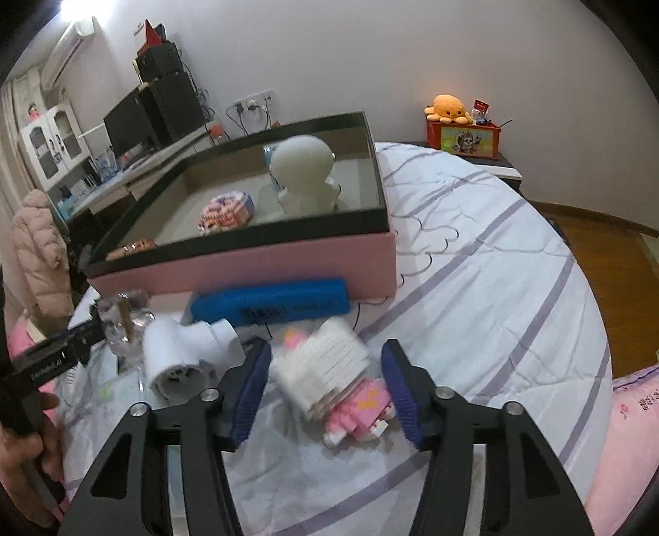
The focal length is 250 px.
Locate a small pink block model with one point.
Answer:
(227, 210)

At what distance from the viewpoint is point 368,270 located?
0.434 feet

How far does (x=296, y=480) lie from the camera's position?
0.088 meters

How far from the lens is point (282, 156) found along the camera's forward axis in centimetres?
17.0

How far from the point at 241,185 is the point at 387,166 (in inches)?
7.27

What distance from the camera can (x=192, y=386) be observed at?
0.384 ft

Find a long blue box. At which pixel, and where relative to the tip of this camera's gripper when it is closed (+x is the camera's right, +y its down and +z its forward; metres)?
(268, 307), offset (-0.033, -0.022, 0.013)

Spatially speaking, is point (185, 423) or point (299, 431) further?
point (299, 431)

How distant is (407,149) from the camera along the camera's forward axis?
0.923 ft

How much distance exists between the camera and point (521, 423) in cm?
5.1

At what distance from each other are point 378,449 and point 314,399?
0.039m

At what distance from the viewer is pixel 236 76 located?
94.0 cm

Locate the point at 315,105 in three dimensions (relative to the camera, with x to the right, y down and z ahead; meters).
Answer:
(-0.046, -0.886, 1.048)

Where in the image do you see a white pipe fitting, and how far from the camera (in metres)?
(185, 355), 0.098 metres

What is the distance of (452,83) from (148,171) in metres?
1.466

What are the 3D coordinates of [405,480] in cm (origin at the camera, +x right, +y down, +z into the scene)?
(3.4, 8.3, 7.8)

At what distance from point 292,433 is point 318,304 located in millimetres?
70

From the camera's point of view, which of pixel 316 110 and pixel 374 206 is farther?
pixel 316 110

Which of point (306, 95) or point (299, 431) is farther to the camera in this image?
point (306, 95)

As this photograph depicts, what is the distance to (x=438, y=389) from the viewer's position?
0.073m
